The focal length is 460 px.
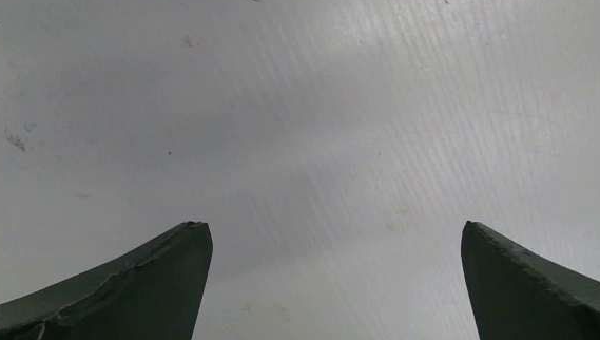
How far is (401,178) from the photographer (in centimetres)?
23.4

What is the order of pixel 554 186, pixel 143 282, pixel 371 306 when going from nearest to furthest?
pixel 143 282 < pixel 554 186 < pixel 371 306

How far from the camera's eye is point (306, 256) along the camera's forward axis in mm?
251

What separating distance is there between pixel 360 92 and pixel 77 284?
0.16m

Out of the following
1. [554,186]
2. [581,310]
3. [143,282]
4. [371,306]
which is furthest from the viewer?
[371,306]

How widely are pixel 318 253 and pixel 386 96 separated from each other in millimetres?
92

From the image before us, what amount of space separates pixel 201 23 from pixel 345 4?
66mm

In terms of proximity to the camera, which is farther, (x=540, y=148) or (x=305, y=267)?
(x=305, y=267)

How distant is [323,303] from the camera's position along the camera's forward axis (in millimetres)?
261

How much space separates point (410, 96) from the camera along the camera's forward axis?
8.65 inches

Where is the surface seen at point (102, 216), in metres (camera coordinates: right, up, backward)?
(-0.102, -0.025, -0.247)

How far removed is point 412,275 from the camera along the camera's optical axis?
25.3 cm

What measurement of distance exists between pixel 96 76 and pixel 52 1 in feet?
0.12

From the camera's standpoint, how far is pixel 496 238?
12.0 centimetres

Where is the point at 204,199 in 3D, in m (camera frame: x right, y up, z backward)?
(-0.049, -0.015, -0.241)

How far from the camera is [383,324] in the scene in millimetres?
265

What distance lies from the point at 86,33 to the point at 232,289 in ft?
0.49

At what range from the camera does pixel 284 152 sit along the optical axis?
23.2 centimetres

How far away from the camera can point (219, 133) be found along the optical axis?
230mm

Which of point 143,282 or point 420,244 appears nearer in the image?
point 143,282

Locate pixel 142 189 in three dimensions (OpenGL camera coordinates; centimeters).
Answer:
(-8.0, -1.0, -24.1)

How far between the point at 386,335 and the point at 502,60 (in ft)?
0.55

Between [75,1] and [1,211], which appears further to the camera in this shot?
[1,211]
